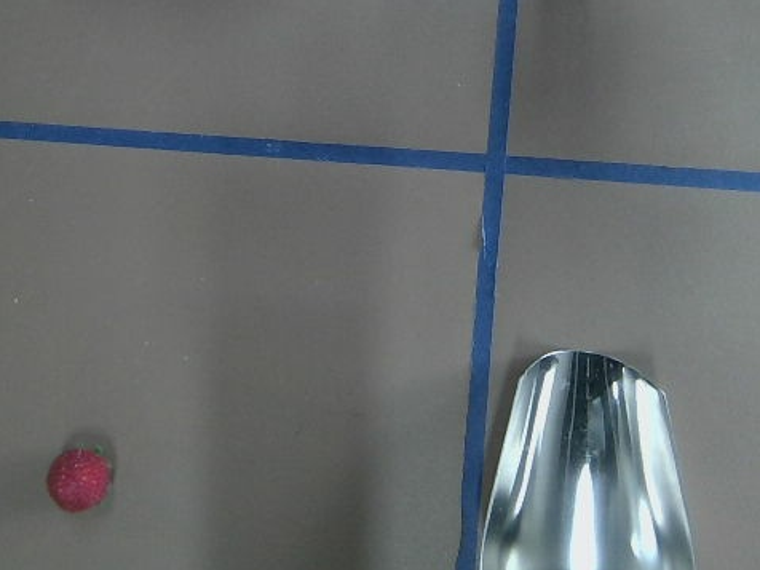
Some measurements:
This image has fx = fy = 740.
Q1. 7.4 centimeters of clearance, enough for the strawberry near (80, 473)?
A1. yes

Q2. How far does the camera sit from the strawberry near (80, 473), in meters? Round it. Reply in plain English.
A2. The strawberry near (80, 473) appears at a camera distance of 0.38 meters.

